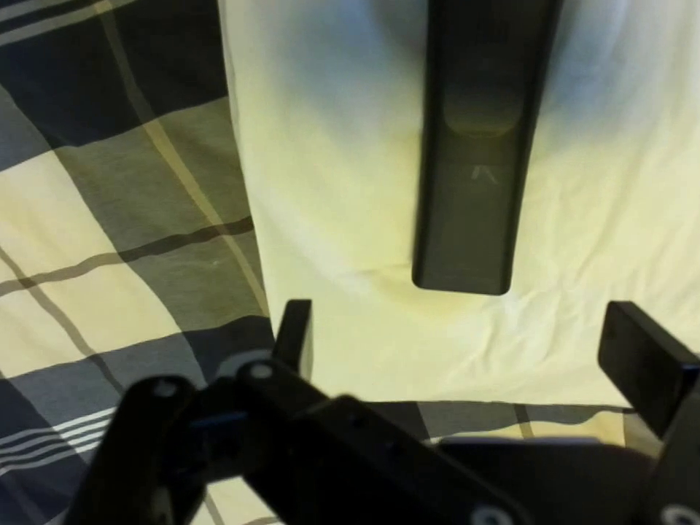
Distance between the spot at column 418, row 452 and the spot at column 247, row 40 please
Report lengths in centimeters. About 21.2 cm.
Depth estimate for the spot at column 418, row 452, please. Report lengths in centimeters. About 8.4 cm.
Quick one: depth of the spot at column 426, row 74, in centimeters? About 23.2 cm.
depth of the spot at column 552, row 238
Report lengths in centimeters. About 26.4 cm.
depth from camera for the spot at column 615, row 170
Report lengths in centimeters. About 24.0 cm.
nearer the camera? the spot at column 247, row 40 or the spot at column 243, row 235 The spot at column 247, row 40.
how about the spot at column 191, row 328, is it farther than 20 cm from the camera Yes.
